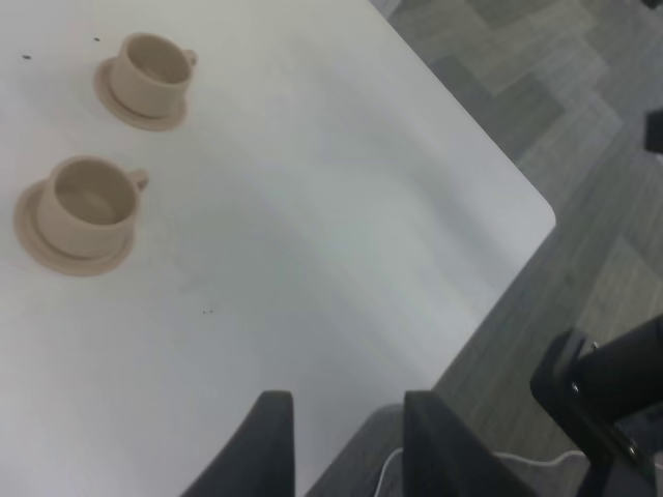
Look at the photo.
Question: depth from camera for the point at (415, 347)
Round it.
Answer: ~19in.

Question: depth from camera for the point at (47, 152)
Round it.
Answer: ~15in.

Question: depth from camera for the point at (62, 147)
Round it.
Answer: ~16in.

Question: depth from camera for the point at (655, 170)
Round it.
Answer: ~92in.

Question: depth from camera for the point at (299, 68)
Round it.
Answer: ~22in.

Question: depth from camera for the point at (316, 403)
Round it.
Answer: ~16in.

